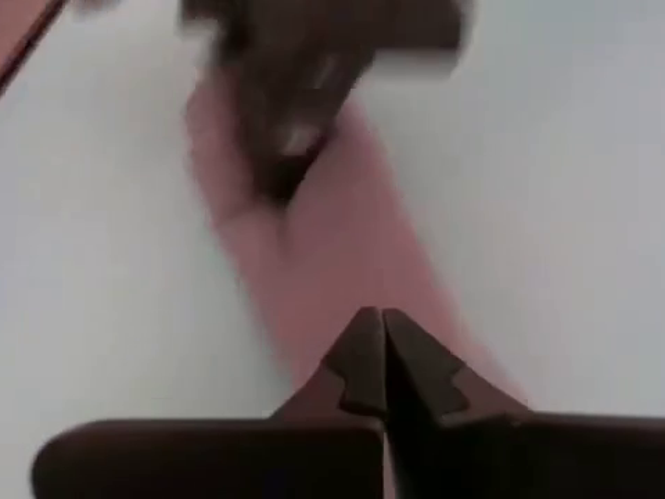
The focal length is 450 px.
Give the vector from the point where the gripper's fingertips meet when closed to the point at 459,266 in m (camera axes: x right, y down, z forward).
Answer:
(0.055, -0.010, 0.121)

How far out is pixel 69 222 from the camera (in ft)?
0.86

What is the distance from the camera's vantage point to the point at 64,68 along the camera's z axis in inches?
12.24

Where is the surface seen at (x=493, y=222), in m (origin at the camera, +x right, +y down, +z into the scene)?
(0.086, -0.014, 0.239)

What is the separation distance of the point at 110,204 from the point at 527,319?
240mm

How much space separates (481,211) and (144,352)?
0.19 metres

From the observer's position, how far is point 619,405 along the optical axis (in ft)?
0.66

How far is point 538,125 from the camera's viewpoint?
0.850 feet

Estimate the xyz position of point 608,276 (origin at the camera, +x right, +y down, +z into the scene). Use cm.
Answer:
(13.7, 1.3, 22.2)

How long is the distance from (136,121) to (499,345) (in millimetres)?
254

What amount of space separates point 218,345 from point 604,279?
0.645 ft

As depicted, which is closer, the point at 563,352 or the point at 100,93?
the point at 563,352

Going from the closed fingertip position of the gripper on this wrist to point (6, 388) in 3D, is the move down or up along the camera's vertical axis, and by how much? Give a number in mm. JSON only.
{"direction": "down", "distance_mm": 53}

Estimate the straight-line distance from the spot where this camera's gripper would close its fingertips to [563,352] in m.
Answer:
0.14

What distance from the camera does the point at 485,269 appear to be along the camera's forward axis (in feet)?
0.75

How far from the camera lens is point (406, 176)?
255mm

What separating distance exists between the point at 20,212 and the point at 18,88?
102 mm

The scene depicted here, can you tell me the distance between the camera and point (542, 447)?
3.6 centimetres

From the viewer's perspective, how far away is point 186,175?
271 millimetres

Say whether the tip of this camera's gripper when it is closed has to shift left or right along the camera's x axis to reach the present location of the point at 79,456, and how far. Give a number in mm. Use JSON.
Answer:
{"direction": "left", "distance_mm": 30}

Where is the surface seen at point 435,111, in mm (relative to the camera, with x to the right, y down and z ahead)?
(62, -83, 270)

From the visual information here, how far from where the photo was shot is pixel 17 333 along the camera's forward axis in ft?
0.79

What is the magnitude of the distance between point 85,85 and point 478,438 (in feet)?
1.12
